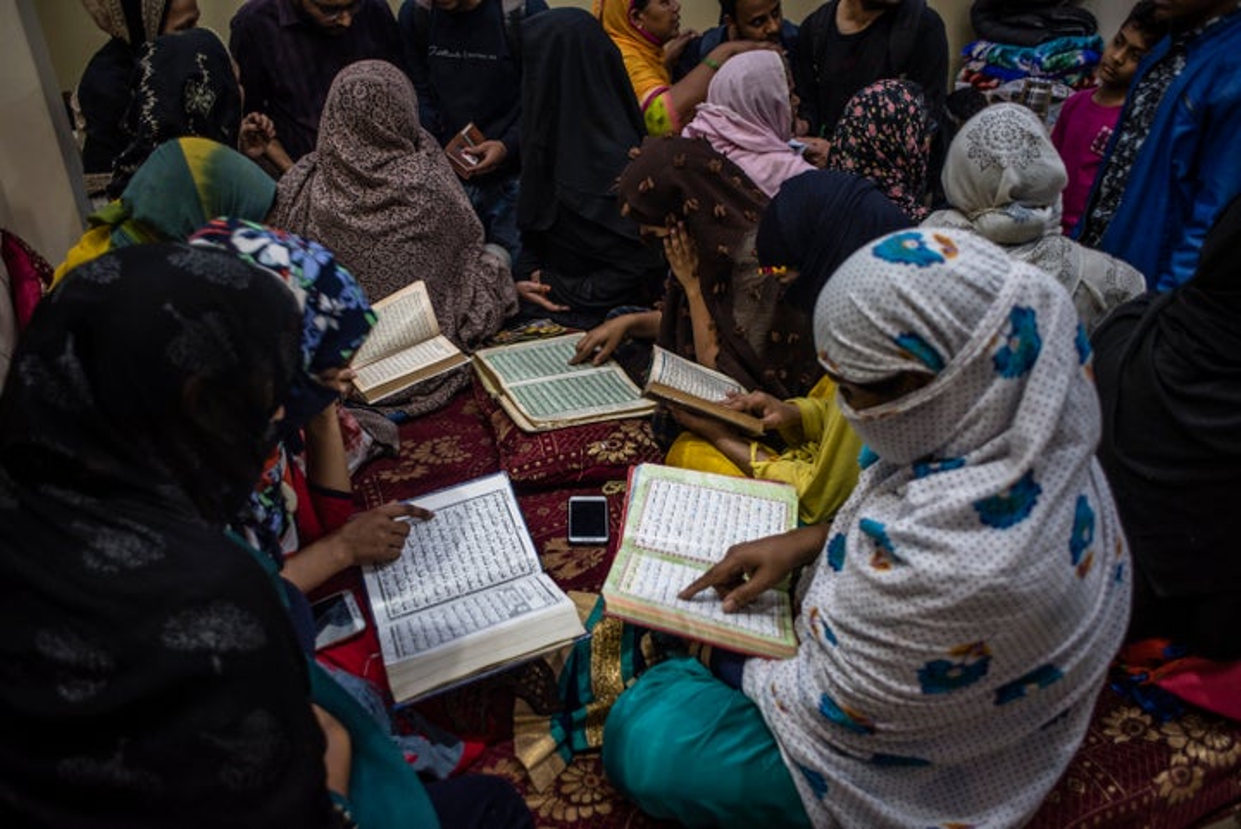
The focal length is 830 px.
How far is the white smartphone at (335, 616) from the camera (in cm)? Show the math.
Edge pixels: (314, 644), (366, 623)
Physical size across the view ≈ 10.1 cm
Apparent size = √((366 - 314)² + (644 - 623)²) = 56 px
Distance = focal length · physical size / apparent size = 830 · 10.1 / 56 = 149.7 cm
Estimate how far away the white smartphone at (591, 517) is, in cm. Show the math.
Edge pixels: (588, 496), (588, 545)
Physical size across the view ≈ 11.5 cm
Apparent size = 545 - 496 = 49 px
Distance = focal length · physical size / apparent size = 830 · 11.5 / 49 = 194.8 cm
